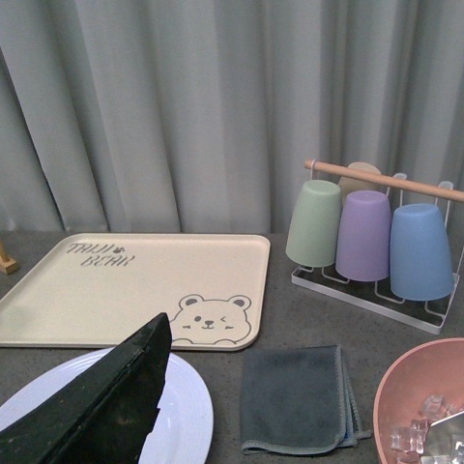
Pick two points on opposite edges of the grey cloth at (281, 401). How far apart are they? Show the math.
True span ~ 12.4 cm
Edges: (240, 403), (354, 399)
Span in the image = sqrt((354 - 240)**2 + (403 - 399)**2) = 114 px
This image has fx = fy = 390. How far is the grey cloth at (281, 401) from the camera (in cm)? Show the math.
Distance = focal length * true span / span in the image = 390 * 12.4 / 114 = 42.4 cm
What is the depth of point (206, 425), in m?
0.365
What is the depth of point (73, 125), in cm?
64.7
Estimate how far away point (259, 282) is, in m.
0.610
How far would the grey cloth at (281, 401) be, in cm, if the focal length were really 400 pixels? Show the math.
Distance = focal length * true span / span in the image = 400 * 12.4 / 114 = 43.5 cm
